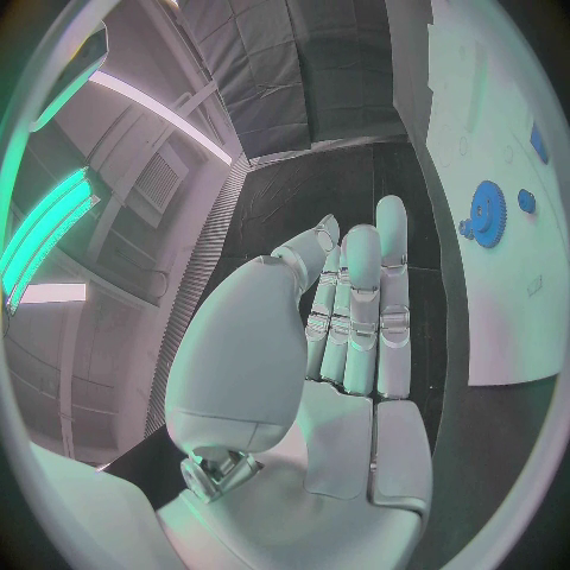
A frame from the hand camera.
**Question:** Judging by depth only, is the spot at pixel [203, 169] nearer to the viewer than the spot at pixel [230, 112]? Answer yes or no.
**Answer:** no

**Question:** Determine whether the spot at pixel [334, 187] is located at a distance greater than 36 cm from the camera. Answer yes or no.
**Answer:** yes

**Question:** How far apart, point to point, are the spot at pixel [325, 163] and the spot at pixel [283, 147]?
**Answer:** About 37.1 cm apart.

